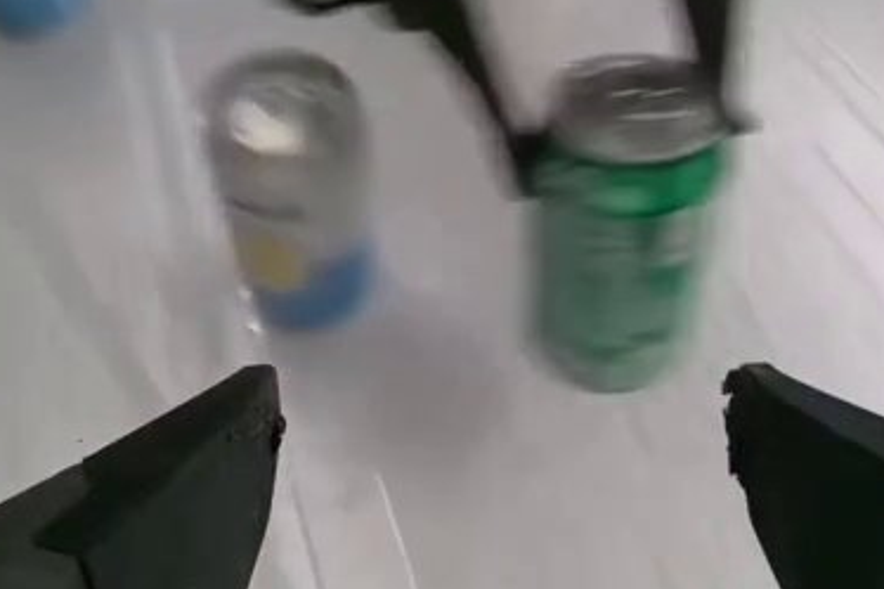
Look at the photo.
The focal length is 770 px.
the green can physical width: 55mm
sensor-to-green can distance: 226mm
